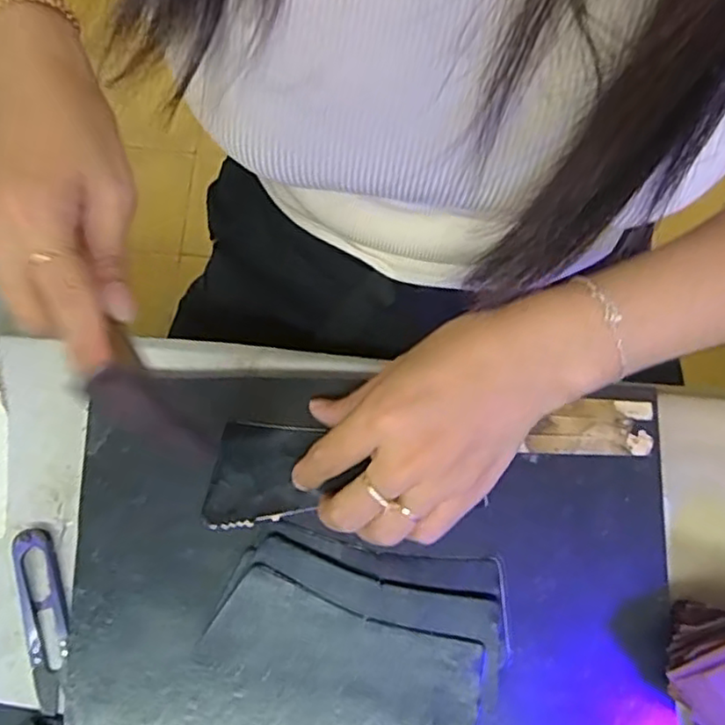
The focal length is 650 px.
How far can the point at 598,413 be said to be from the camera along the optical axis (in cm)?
35.4

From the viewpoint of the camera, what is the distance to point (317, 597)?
1.060ft

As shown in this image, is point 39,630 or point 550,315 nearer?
point 550,315

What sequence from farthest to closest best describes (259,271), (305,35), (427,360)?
(259,271), (427,360), (305,35)

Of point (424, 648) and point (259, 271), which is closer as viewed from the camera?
point (424, 648)

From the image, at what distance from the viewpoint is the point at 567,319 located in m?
0.290

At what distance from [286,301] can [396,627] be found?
0.245 metres

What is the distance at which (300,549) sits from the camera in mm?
330

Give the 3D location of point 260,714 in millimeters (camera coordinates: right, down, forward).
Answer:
(-50, 174, 313)

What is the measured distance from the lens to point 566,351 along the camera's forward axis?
0.288 m

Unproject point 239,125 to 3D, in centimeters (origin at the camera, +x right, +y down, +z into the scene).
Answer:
(-4.5, -8.7, 25.4)

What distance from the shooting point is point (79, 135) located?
0.944 feet

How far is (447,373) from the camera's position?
0.913 feet

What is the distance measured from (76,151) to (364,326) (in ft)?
0.613

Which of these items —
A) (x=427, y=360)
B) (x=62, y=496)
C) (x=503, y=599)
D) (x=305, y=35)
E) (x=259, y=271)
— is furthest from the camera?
(x=259, y=271)

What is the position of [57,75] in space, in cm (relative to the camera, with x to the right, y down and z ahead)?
(-12.8, -12.0, 29.6)

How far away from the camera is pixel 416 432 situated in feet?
0.907

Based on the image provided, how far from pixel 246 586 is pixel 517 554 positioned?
13.9 cm

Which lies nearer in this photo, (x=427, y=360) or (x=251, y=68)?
(x=251, y=68)

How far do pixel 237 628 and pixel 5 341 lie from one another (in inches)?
8.29

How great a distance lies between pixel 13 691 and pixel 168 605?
3.76 inches

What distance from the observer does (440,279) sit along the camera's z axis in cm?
38.5

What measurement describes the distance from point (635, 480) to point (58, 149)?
31.5 cm
